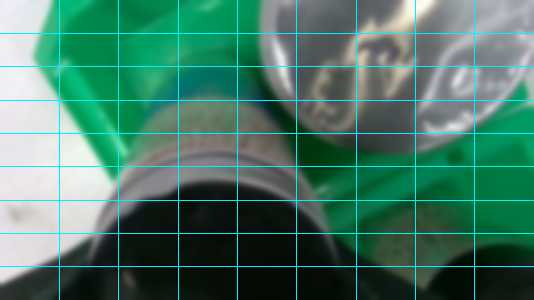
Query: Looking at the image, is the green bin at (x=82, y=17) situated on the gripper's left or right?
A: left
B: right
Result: A
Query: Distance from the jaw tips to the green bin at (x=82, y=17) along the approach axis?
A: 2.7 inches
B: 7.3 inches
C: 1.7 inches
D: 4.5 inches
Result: A
